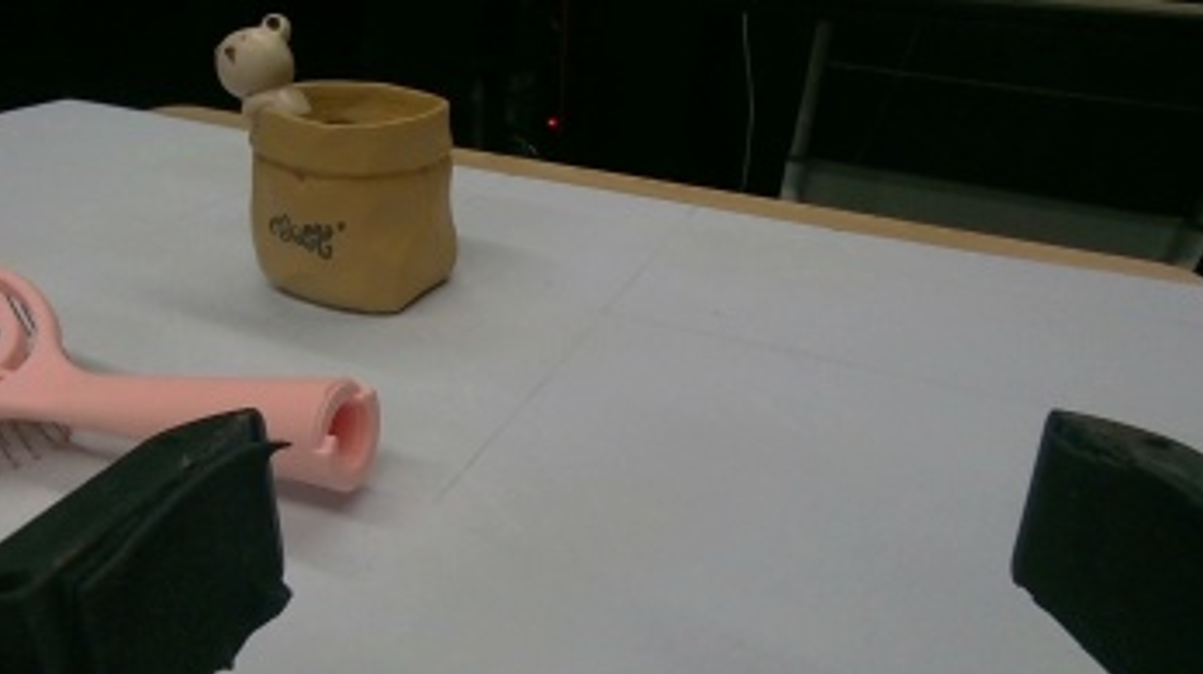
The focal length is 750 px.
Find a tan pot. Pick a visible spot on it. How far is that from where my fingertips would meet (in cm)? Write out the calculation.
Where the fingertips would meet: pixel (642, 458), depth ≈ 11.2 cm
Tan pot: pixel (354, 164), depth ≈ 27.3 cm
Forward = object depth - fingertip depth = 27.3 - 11.2 = 16.1 cm
Right of the fingertips ≈ -9.2 cm
Down from the fingertips ≈ -9.8 cm
Distance = √(forward² + right² + down²) = √(16.1² + (-9.2)² + (-9.8)²) = 21.0 cm
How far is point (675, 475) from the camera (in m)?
0.230
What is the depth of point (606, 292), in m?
0.336
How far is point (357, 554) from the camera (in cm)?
19.8
